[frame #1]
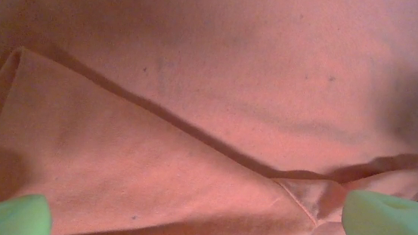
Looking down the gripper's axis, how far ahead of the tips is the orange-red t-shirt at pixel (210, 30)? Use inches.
3.4 inches.

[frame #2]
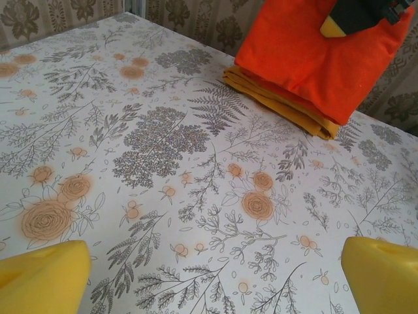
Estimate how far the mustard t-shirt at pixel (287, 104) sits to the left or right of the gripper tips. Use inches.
Right: 5.0 inches.

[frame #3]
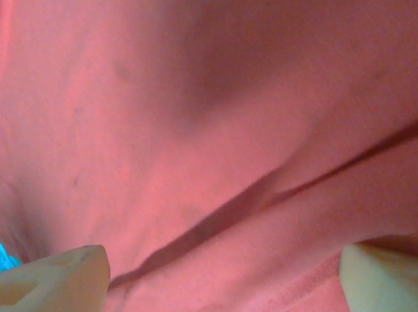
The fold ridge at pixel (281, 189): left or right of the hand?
Right.

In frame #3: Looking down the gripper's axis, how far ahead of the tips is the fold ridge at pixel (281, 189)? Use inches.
0.8 inches.

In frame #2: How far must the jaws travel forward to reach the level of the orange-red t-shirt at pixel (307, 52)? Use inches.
12.5 inches.

